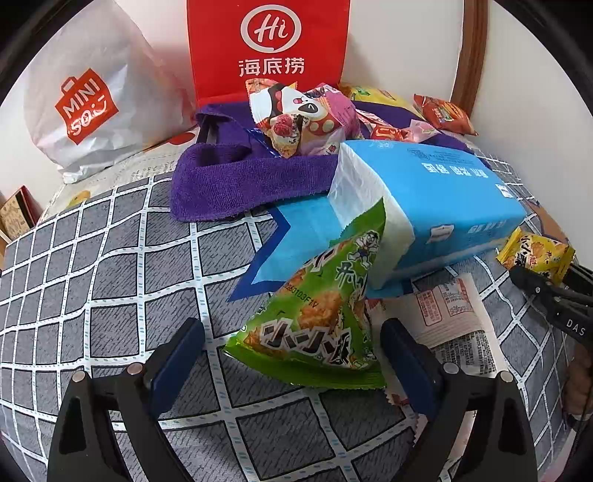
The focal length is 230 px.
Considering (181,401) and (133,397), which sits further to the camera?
(181,401)

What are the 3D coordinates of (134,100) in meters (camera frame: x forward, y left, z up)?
(0.188, 0.205, 0.204)

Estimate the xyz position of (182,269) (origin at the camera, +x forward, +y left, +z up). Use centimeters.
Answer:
(13.4, 7.0, -0.8)

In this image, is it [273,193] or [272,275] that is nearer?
[272,275]

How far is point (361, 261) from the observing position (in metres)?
0.081

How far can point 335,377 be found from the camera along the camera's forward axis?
0.270 ft

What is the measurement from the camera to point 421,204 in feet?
0.316

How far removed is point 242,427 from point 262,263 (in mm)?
94

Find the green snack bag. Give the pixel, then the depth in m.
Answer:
[319, 319], 0.073 m

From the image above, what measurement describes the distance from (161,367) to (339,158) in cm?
15.6

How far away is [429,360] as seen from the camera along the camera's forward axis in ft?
0.227

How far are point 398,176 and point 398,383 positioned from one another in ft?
0.351

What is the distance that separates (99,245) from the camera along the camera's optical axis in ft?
0.457

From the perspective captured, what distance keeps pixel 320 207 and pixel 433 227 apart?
0.314ft

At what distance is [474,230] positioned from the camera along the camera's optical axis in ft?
0.336

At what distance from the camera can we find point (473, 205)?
0.333 ft

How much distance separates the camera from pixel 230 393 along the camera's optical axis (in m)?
0.092

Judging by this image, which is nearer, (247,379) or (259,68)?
(247,379)
